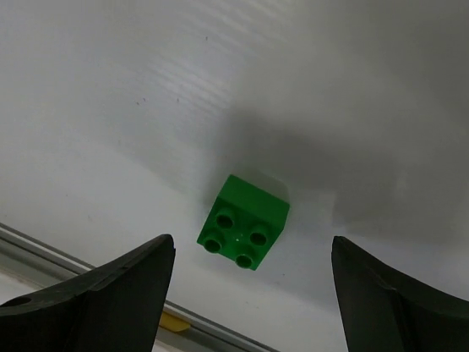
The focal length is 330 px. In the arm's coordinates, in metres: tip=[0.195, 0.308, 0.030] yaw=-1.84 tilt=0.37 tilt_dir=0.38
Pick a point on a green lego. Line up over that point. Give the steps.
Green lego: at (244, 224)
Spot straight below the gripper: (251, 243)
Gap right in the picture: about -0.003 m
Gap up in the picture: about 0.010 m
Picture right, in the arm's axes = (cos(yaw), sin(yaw)) = (cos(-1.84), sin(-1.84)) = (-0.266, -0.964)
Picture up, in the arm's axes = (-sin(yaw), cos(yaw)) = (0.964, -0.266)
Move = gap right * picture right + gap up * picture up = -0.003 * (-0.266, -0.964) + 0.010 * (0.964, -0.266) = (0.010, 0.000) m
Target = tip + move = (0.195, 0.308) + (0.010, 0.000) = (0.205, 0.308) m
Distance to move = sqrt(0.010^2 + 0.000^2) = 0.010 m
Lined up before moving (within 0.02 m)? 0.010 < 0.02, so yes
